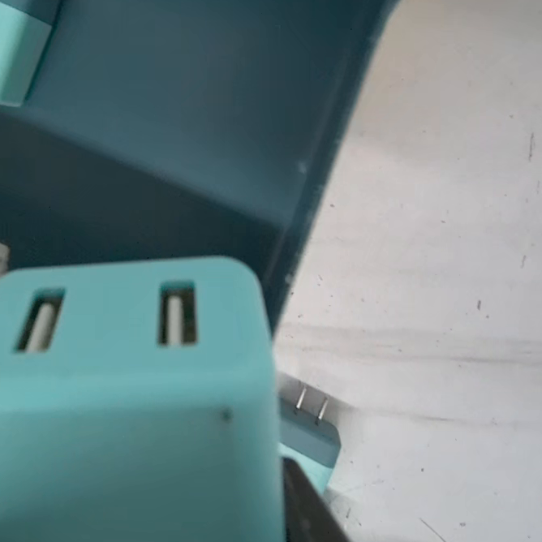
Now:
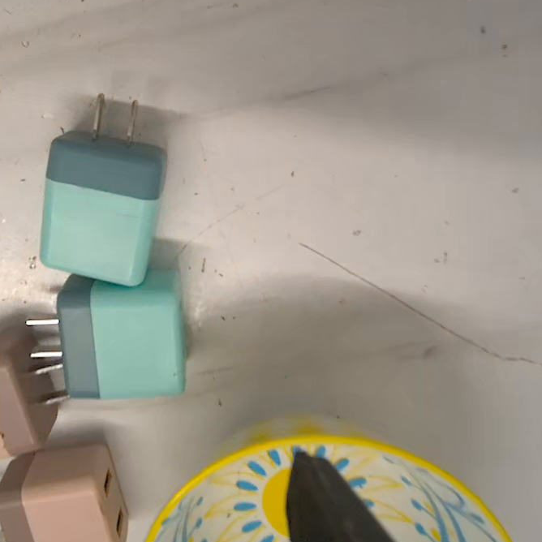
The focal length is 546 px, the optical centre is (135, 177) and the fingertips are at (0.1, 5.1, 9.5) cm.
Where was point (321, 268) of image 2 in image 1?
[433, 541]
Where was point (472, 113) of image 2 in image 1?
out of view
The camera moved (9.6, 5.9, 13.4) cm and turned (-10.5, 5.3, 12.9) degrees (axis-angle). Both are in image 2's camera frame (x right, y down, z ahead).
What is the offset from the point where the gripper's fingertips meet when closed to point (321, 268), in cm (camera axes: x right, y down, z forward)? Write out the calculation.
In image 1: (433, 541)
Lens distortion: small
Without the rotation = (433, 541) rotated by (10.5, -5.3, -12.9) degrees = (402, 341)
Disparity in x = 402 - 321 = 81 px
Pixels from centre = 402 - 135 = 267 px
Depth = (focal length * move right - pixels from centre * move ahead) / disparity = (546 * 9.6 - 267 * 13.4) / 81 = (5241.6 - 3577.8) / 81 = 1663.8 / 81 = 20.5 cm
Right of the camera: about 7.0 cm
Down from the camera: about 3.2 cm
Offset = (right, down, depth) - fingertips = (7.0, 3.2, 20.5) - (0.1, 5.1, 9.5) = (6.9, -1.9, 11.0) cm
Would closing now pinch that exact spot? no
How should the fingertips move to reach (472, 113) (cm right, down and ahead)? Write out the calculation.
In image 1: out of view, so can't triangulate
Estimated depth: about 19.5 cm
Right of the camera: about 12.1 cm
Down from the camera: about -2.1 cm
Offset = (right, down, depth) - fingertips = (12.1, -2.1, 19.5) - (0.1, 5.1, 9.5) = (12.0, -7.2, 10.0) cm
Would closing now pinch that exact spot? no
